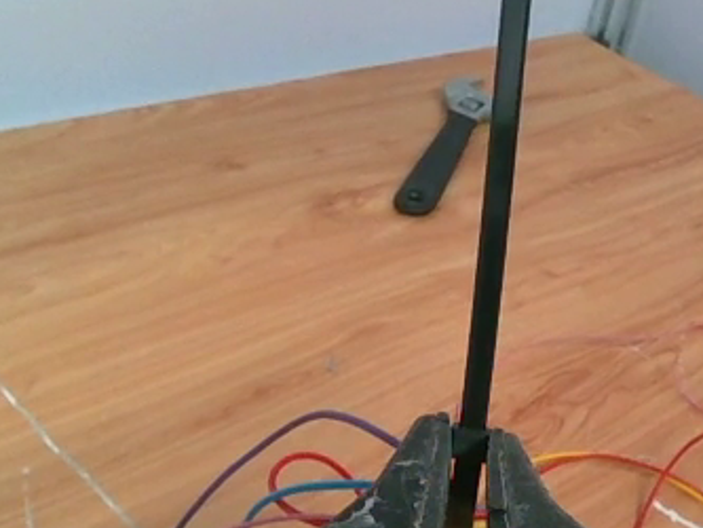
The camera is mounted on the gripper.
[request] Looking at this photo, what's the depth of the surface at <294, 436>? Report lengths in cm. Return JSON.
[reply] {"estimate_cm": 33.2}
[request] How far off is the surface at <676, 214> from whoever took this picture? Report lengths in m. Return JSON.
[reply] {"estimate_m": 0.505}
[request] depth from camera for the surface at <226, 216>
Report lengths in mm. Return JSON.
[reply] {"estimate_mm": 458}
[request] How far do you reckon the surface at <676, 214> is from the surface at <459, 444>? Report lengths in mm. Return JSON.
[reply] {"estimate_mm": 422}
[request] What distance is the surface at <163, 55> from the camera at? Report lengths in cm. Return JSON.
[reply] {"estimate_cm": 57.5}
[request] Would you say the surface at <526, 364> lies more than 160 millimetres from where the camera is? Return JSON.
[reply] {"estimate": true}
